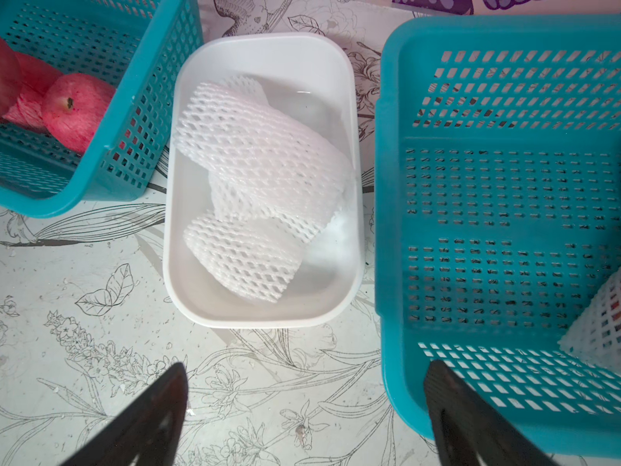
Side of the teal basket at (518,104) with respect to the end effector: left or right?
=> right
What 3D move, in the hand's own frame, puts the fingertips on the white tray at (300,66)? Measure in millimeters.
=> 8 millimeters left / 106 millimeters up / 245 millimeters forward
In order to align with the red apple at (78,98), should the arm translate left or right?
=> left
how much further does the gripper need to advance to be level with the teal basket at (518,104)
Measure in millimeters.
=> 202 millimeters
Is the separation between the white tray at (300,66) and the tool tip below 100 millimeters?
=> no
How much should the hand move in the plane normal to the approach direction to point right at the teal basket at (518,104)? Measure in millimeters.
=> 193 millimeters right / 76 millimeters up
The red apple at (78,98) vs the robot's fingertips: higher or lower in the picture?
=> higher
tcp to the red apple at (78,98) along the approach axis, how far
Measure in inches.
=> 7.6 inches
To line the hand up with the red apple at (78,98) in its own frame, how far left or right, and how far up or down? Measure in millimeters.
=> 206 millimeters left / 81 millimeters up
